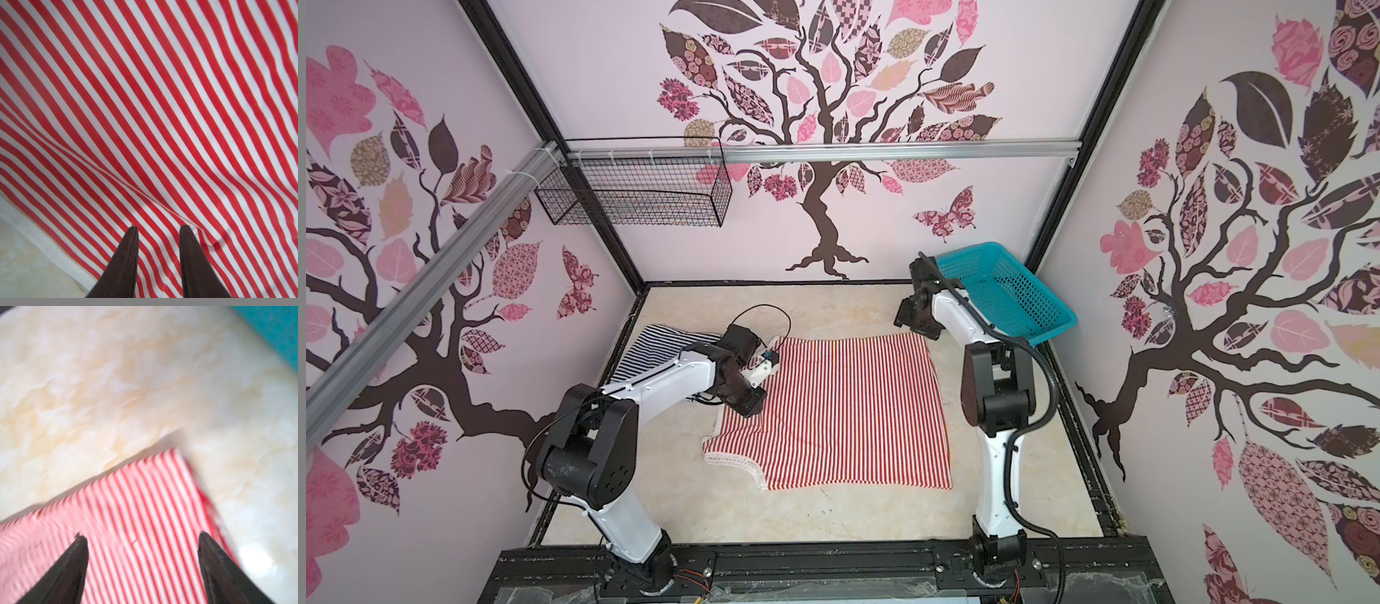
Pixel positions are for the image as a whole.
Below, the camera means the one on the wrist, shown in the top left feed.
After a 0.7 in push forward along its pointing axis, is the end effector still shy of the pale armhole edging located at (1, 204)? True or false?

True

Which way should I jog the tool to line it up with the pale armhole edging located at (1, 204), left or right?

Left, no doubt.

